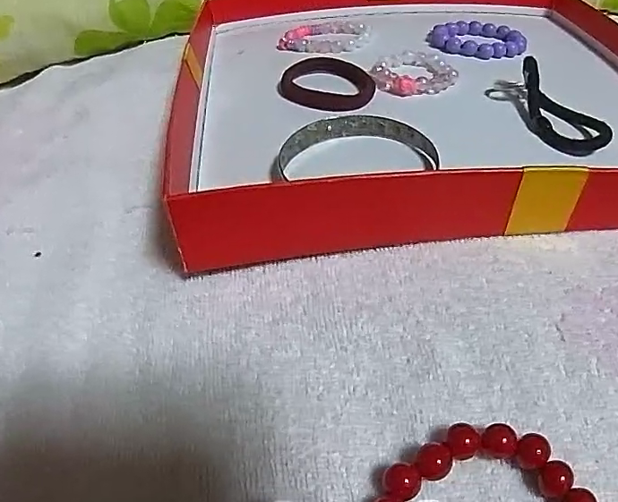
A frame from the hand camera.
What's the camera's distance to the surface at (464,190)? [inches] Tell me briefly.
Roughly 6.8 inches.
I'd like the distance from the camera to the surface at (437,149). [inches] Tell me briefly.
Roughly 9.0 inches.
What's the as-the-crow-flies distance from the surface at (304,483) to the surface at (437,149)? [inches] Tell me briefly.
Best guess: 6.0 inches.
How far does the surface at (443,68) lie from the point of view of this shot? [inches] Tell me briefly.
11.0 inches, roughly.
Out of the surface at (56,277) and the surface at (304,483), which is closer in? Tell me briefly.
The surface at (304,483).
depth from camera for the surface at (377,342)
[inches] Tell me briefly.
Depth: 6.3 inches.
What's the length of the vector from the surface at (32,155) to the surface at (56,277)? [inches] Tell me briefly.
Roughly 4.5 inches.
